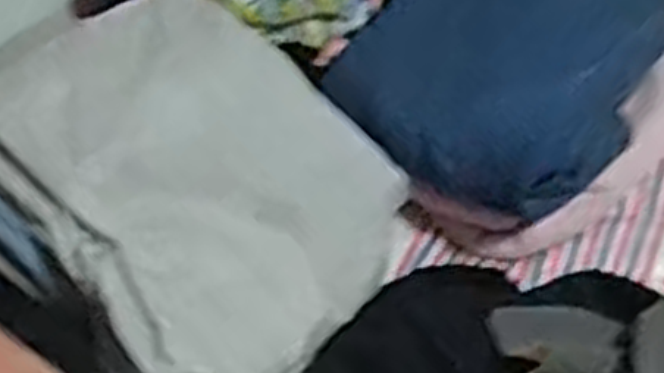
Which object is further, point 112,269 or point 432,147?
point 432,147

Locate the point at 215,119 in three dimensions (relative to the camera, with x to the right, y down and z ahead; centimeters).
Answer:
(-10.5, -6.0, 102.9)

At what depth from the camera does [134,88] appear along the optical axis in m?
1.038

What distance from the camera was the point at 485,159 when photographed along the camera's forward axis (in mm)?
1187

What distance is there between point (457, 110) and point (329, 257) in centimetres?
24.7

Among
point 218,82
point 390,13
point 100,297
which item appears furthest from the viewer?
point 390,13

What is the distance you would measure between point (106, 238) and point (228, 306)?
4.89 inches

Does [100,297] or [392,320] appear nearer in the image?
[100,297]

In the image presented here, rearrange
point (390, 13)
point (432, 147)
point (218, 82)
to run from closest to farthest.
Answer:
point (218, 82) → point (432, 147) → point (390, 13)

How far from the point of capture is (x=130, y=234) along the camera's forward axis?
0.969 metres

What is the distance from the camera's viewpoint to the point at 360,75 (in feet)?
4.100

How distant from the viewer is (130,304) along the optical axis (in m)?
0.940

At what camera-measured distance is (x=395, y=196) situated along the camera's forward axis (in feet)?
3.670

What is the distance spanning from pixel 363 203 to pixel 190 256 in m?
0.185

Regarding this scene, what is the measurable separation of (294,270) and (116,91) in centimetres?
22.9

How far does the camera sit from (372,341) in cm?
104.1

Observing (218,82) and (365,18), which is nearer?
(218,82)

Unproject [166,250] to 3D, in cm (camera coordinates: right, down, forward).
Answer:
(-14.1, 5.4, 97.7)

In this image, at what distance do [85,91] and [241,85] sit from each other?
0.462 feet

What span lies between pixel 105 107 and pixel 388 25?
40.2 cm

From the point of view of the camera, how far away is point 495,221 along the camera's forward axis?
3.971 ft

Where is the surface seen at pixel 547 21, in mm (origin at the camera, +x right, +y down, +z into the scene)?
(233, -180, 1265)

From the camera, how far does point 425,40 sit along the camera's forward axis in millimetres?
1271
